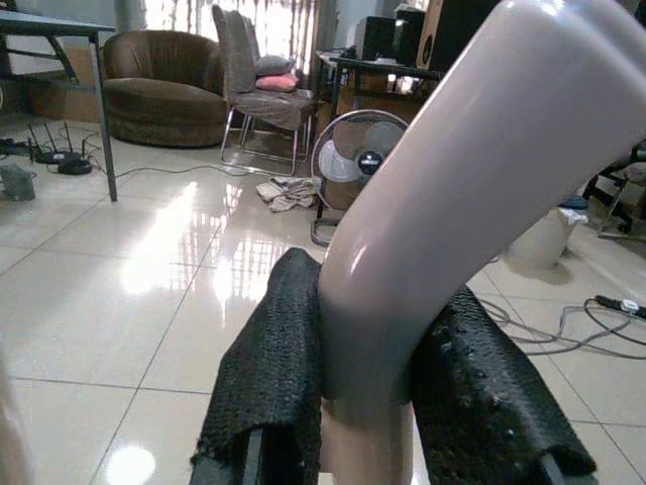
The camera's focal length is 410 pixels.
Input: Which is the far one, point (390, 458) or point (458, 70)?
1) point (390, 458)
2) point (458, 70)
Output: 1) point (390, 458)
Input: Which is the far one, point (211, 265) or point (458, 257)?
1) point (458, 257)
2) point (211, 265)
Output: 2) point (211, 265)
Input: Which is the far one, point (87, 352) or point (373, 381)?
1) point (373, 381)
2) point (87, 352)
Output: 2) point (87, 352)
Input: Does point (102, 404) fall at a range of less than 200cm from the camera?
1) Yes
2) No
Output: 1) Yes
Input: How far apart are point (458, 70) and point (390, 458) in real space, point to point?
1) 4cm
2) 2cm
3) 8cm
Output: 3) 8cm
